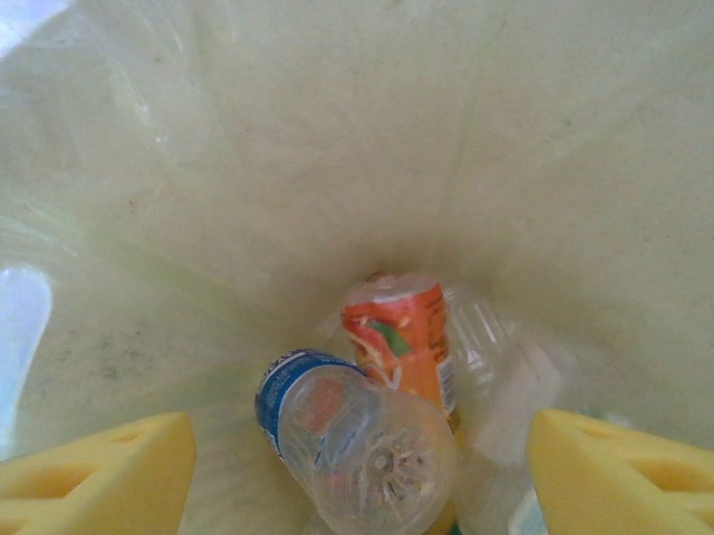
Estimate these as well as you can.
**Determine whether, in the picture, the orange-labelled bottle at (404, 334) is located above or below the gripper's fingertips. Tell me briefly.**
In the picture, the orange-labelled bottle at (404, 334) is above the gripper's fingertips.

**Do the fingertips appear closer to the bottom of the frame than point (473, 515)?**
No.

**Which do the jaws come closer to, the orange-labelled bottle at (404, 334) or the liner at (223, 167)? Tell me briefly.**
Looks like the liner.

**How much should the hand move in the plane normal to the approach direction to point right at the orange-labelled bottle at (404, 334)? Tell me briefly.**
Go 2.7 cm right and 6.9 cm down.

